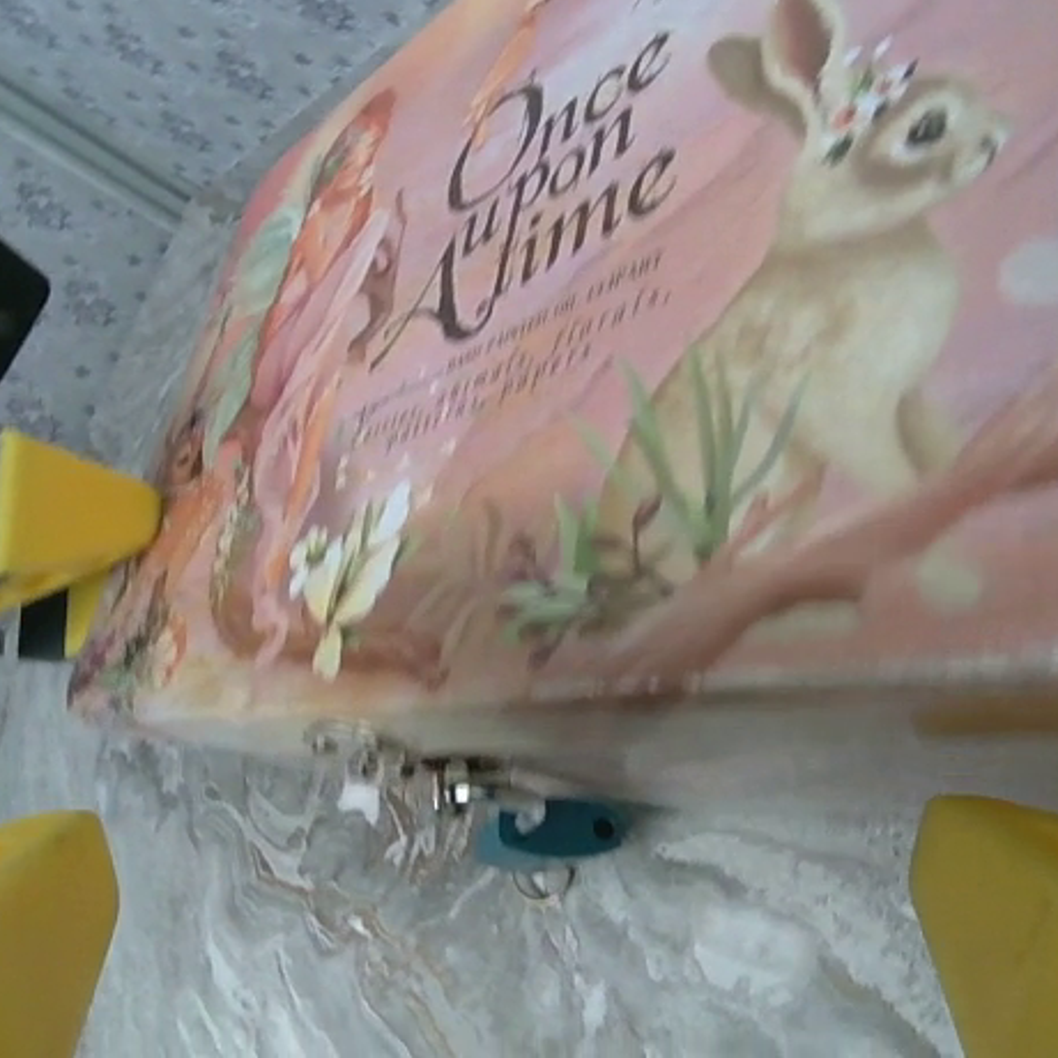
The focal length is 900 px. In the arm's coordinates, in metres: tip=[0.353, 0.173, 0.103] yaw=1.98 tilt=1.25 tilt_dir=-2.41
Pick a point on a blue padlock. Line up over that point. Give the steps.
Blue padlock: pixel (546, 833)
Where the gripper would land: (889, 962)
Error right in the picture ≈ -0.052 m
Error up in the picture ≈ 0.027 m
Picture right, in the arm's axes = (cos(yaw), sin(yaw)) = (cos(1.98), sin(1.98)) = (-0.398, 0.917)
Picture up, in the arm's axes = (-sin(yaw), cos(yaw)) = (-0.917, -0.398)
Move = error right × picture right + error up × picture up = -0.052 × (-0.398, 0.917) + 0.027 × (-0.917, -0.398) = (-0.004, -0.058) m
Target = tip + move = (0.353, 0.173) + (-0.004, -0.058) = (0.349, 0.115) m
Length of the move = √((-0.004)² + (-0.058)²) = 0.058 m
Already lined up (within 0.02 m)? 0.058 ≥ 0.02, so no
